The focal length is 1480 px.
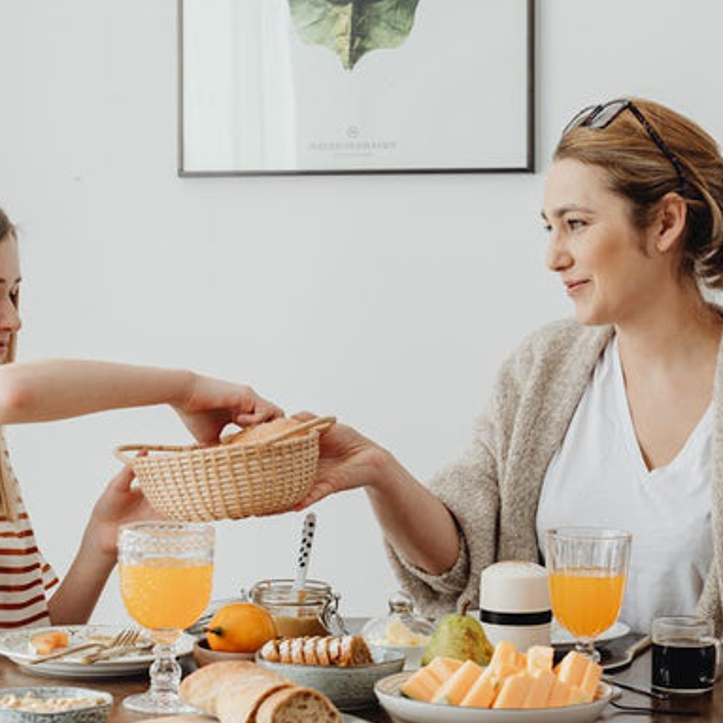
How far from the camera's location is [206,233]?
2.86 metres

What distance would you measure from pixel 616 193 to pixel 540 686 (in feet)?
3.48

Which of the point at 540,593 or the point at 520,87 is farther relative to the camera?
the point at 520,87

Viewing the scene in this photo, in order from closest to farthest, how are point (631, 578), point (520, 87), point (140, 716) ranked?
1. point (140, 716)
2. point (631, 578)
3. point (520, 87)

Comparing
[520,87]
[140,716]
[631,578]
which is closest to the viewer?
[140,716]

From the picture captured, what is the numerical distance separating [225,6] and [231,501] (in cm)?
141

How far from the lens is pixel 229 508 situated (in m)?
1.68

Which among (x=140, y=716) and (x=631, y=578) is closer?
(x=140, y=716)

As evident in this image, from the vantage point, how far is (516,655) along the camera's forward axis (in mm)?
1385

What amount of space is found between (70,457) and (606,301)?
3.98 ft

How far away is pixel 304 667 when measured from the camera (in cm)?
145

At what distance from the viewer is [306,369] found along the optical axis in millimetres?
2819

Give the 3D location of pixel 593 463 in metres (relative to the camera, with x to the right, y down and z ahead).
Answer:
(0.35, 0.15, 2.25)

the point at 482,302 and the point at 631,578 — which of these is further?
the point at 482,302

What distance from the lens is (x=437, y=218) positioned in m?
2.77

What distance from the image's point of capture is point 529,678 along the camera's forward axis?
130 centimetres

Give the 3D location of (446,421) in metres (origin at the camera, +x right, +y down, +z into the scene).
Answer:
(0.16, 0.11, 2.77)

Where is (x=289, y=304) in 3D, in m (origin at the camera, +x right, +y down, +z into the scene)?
(-0.14, -0.11, 2.83)

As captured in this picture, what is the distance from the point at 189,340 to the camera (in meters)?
2.87

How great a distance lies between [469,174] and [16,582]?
123cm

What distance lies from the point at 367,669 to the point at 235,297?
1.48m

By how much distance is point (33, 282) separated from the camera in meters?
2.90

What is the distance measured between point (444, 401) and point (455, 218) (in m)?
0.34
